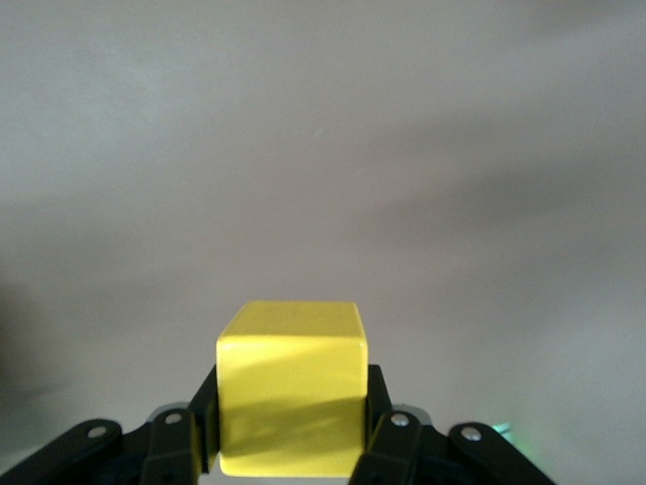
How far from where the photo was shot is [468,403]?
61.0 cm

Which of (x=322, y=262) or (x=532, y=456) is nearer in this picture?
(x=322, y=262)

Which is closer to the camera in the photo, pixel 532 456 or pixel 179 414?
pixel 179 414

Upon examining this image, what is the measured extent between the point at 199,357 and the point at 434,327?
339 millimetres

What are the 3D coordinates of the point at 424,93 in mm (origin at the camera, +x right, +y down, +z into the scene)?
(112, -170, 440)

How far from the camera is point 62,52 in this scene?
1.346ft

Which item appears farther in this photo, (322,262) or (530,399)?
(530,399)

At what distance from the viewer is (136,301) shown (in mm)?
523

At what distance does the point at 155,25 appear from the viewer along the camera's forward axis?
0.41 m

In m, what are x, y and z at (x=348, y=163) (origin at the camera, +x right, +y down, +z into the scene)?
(0.028, -0.096, 0.466)

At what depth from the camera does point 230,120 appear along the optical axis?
44.3cm

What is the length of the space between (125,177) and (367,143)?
29.0cm

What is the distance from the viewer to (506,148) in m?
0.47

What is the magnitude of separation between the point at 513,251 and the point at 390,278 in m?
0.17

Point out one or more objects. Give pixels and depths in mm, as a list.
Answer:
- block (292, 384): 132 mm

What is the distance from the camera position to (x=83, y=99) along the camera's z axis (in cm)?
42.8

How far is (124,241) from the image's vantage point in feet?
1.61

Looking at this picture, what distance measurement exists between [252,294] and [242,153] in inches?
7.36
